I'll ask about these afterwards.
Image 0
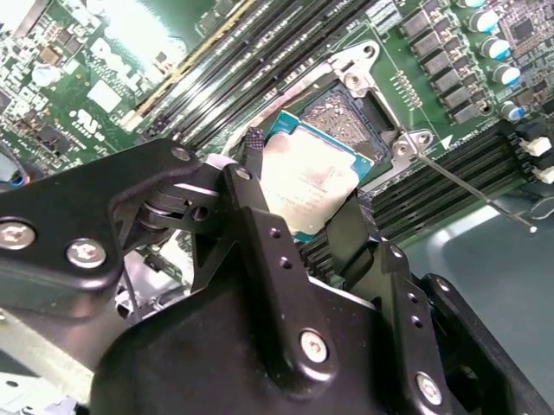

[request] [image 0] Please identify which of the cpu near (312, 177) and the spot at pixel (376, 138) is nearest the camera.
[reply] cpu near (312, 177)
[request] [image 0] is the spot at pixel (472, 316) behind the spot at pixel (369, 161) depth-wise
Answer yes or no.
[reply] no
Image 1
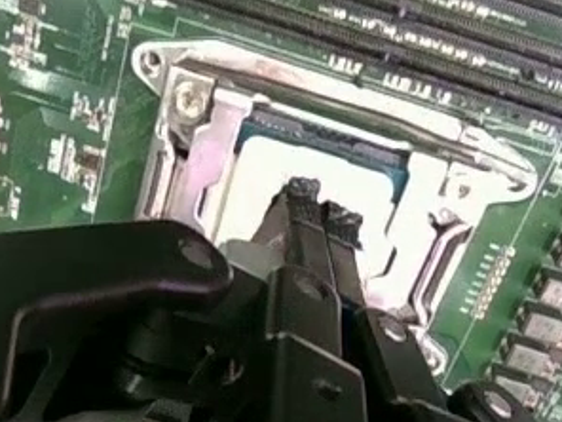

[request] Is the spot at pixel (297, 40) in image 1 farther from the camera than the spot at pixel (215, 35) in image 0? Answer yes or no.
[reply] yes
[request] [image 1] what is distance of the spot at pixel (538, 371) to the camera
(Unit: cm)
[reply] 20
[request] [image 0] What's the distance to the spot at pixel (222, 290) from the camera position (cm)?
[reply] 7
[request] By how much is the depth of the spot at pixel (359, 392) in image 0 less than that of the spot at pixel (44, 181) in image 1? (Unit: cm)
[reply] 14
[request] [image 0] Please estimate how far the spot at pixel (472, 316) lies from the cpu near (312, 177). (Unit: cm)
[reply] 8
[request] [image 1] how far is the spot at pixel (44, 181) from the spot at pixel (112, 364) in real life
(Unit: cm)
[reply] 11
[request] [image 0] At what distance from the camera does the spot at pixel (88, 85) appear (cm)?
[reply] 17
